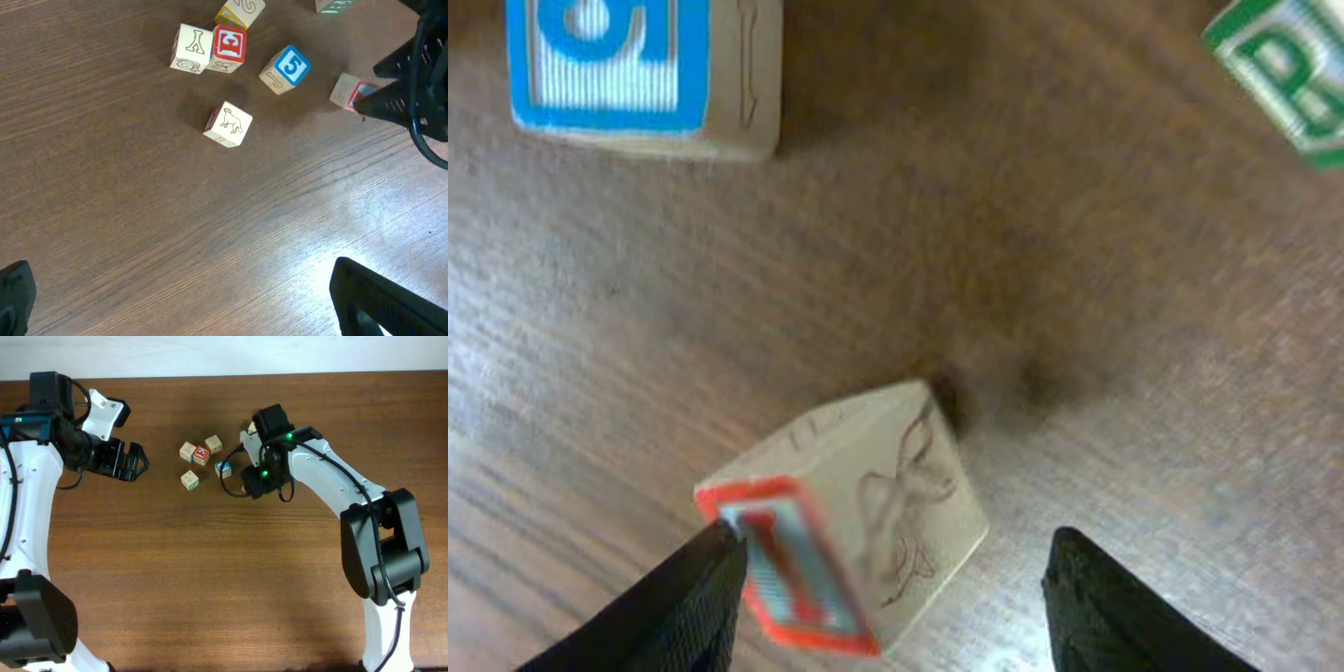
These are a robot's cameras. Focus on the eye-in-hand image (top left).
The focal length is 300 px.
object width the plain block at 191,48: 0.03 meters
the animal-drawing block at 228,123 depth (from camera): 0.27 meters
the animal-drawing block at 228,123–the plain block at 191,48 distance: 0.07 meters
